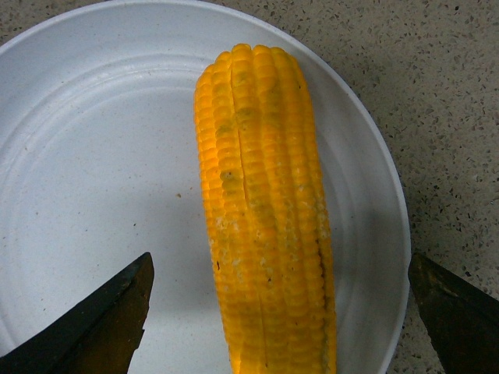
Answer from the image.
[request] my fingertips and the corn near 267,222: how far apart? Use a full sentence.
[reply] Measured from the fingertips, the corn near 267,222 is 12mm away.
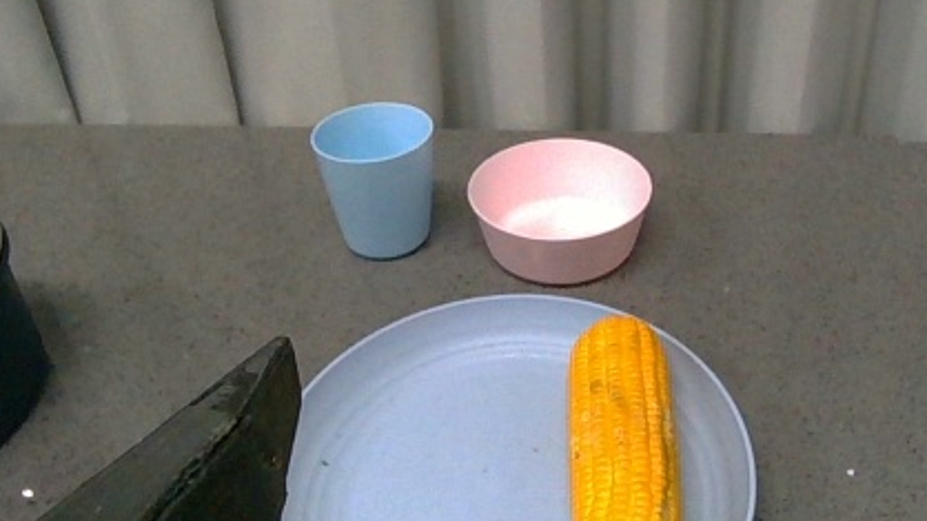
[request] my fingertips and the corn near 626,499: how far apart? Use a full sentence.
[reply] Measured from the fingertips, the corn near 626,499 is 282mm away.
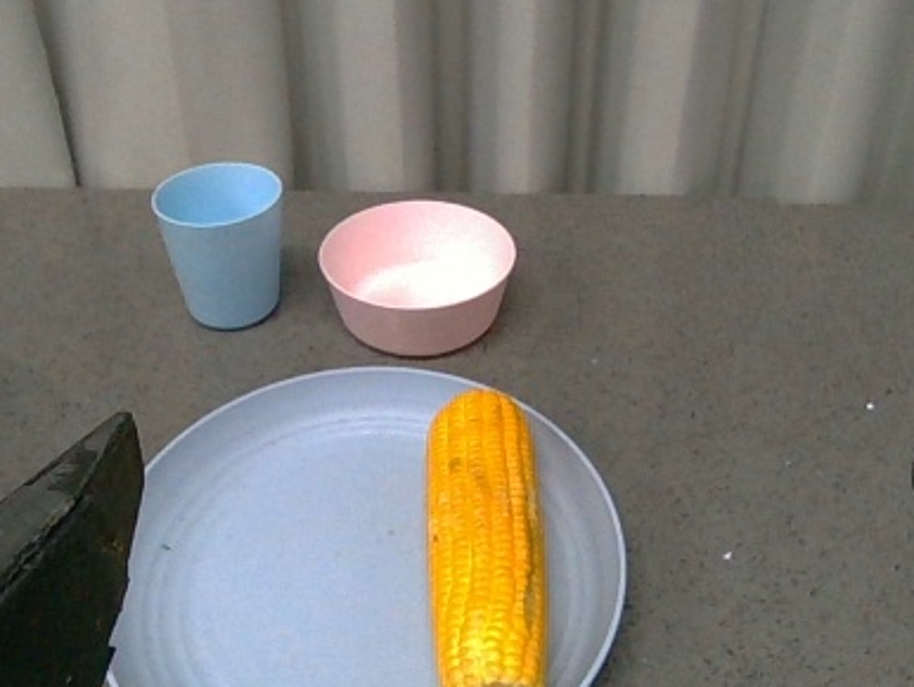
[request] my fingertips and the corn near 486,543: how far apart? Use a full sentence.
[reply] Measured from the fingertips, the corn near 486,543 is 295mm away.
